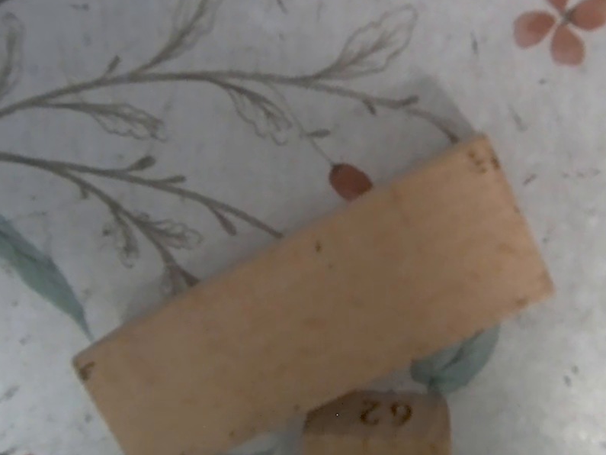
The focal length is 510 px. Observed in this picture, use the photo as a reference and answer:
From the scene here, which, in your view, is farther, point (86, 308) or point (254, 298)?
point (86, 308)

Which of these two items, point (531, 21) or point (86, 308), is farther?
point (86, 308)

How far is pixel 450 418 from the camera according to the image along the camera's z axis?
91 mm

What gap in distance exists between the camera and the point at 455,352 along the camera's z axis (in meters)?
0.089

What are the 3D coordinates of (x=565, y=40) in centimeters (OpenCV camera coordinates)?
(4.1, -2.7, 7.5)

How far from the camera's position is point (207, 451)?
8.8 centimetres

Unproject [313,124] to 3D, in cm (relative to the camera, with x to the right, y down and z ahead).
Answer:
(0.2, -1.6, 8.7)

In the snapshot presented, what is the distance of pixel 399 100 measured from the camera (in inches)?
3.27

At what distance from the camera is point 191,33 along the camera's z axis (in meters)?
0.089

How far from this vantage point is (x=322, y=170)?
8.8 cm

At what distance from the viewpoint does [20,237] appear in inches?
4.08

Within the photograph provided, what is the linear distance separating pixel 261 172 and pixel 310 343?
29 millimetres

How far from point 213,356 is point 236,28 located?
5.0 centimetres

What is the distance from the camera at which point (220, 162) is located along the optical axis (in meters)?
0.092

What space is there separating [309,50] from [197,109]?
2.2cm

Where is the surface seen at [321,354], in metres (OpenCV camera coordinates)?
(0.003, 0.019, 0.080)

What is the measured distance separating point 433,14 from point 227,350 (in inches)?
2.35

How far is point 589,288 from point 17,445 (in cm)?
11.5

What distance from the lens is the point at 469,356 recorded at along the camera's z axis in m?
0.088

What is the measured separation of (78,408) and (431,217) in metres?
0.080
